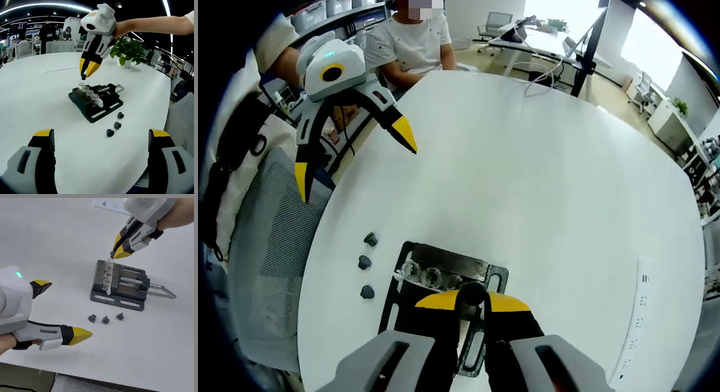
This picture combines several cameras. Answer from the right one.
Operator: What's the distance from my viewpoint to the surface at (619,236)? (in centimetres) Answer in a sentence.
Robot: From the lens, the surface at (619,236) is about 20.5 cm away.
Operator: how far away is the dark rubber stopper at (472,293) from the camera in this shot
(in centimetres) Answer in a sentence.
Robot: Relative to the camera, the dark rubber stopper at (472,293) sits at a depth of 11.3 cm.
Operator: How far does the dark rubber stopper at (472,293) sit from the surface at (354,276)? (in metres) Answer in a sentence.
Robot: The Euclidean distance from the surface at (354,276) to the dark rubber stopper at (472,293) measures 0.190 m.
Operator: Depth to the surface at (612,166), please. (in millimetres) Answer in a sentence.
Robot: From the viewpoint of this photo, the surface at (612,166) is 273 mm away.
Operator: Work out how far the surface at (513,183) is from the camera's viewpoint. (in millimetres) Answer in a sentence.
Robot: The depth of the surface at (513,183) is 260 mm.
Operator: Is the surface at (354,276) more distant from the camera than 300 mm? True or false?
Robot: False.
